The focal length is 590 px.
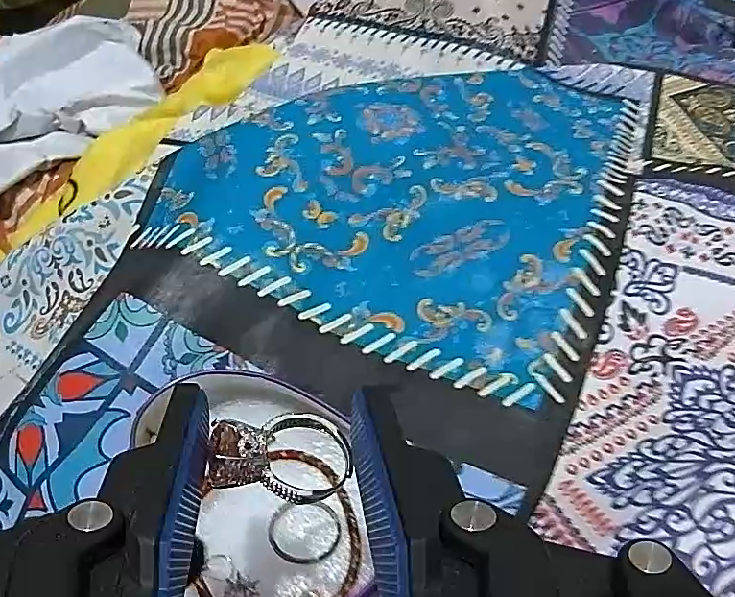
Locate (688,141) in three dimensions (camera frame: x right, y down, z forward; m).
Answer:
(0.211, -0.095, 0.333)

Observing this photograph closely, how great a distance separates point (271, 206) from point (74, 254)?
0.377 ft

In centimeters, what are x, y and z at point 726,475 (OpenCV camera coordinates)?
(11.2, 5.5, 15.2)

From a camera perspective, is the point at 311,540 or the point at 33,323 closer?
the point at 311,540

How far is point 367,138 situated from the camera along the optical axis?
0.999 ft

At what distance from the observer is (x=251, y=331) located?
242 millimetres

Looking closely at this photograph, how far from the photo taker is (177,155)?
0.980 feet

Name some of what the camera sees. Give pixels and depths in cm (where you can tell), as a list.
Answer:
- loose ring (305, 532)
- box (265, 576): 16.3 cm

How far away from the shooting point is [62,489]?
0.200 metres

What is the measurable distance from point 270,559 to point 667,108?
35.9 cm

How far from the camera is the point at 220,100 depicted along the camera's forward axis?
1.598 ft

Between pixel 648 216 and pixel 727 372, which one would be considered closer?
pixel 727 372

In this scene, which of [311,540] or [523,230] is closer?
[311,540]

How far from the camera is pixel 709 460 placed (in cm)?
16.1

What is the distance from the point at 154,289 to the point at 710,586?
24.2cm

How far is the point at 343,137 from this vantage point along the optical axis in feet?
0.989

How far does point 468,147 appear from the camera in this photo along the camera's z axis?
1.010ft

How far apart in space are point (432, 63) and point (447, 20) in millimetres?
48
